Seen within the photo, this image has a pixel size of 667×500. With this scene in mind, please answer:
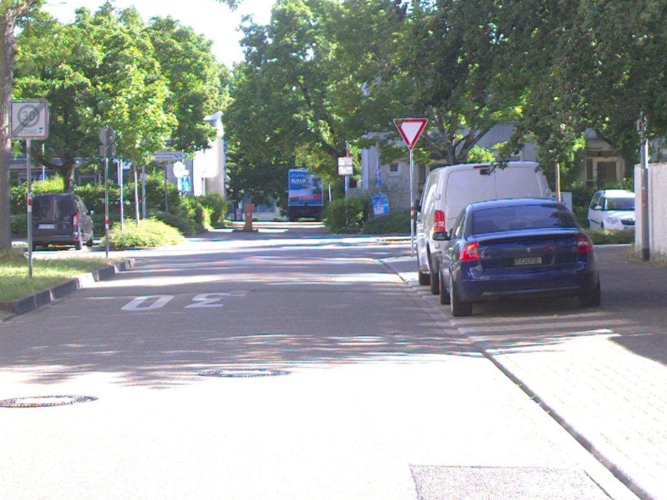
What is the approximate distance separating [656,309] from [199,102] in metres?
54.1

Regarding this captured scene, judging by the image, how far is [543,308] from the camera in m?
26.9

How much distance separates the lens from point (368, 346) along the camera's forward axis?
21195 mm

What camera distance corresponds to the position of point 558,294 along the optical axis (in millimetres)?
25409

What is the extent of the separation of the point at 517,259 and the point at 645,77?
2.99 m

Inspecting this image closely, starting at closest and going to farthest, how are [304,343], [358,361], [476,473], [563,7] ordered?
1. [476,473]
2. [358,361]
3. [304,343]
4. [563,7]

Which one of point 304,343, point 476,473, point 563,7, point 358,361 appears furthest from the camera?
point 563,7

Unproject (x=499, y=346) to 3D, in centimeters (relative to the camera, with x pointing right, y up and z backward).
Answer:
(165, -96, -2117)

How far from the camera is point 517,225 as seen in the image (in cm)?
2601

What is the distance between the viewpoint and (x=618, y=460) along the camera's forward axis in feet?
40.9

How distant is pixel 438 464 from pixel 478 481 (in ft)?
2.13

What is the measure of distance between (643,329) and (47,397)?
841cm

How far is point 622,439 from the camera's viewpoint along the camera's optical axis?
43.7ft

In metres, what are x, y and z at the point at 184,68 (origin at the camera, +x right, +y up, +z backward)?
(-5.34, 6.46, -76.18)

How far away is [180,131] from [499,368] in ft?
166

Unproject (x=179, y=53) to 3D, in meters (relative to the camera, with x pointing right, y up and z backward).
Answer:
(-5.67, 7.19, -78.12)

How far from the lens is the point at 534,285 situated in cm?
2525

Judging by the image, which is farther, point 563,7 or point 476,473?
point 563,7

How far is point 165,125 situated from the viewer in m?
67.7

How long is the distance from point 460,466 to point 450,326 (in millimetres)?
12670

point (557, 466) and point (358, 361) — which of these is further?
point (358, 361)

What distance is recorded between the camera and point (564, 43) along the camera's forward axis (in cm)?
2466

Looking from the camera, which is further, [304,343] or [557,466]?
[304,343]
